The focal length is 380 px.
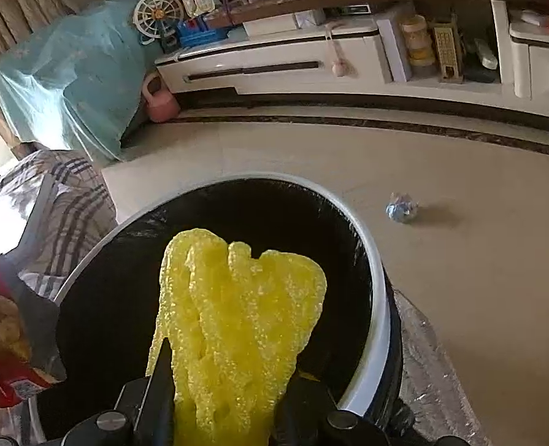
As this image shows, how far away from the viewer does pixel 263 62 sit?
135.4 cm

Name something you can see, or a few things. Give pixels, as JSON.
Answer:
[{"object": "yellow foam fruit net", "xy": [237, 353]}]

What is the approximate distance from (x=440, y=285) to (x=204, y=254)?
0.694m

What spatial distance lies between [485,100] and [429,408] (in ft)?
3.088

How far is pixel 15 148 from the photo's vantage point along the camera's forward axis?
2.049 meters

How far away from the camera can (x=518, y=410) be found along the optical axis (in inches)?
18.40

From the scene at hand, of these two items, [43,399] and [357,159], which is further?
[357,159]

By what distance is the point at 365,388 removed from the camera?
0.403ft

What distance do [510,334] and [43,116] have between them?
6.956 feet

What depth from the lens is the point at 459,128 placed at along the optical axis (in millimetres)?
1030

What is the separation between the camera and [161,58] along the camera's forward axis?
1.683 m

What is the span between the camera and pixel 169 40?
1.660 meters

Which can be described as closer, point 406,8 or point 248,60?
point 406,8

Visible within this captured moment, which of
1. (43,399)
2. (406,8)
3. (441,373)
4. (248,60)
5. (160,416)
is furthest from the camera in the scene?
(248,60)

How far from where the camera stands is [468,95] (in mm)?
984

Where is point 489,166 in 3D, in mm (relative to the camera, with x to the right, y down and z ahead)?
(580, -158, 887)

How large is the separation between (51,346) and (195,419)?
101 millimetres

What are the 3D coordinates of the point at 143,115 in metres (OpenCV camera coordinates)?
(-0.667, -0.571, 1.833)
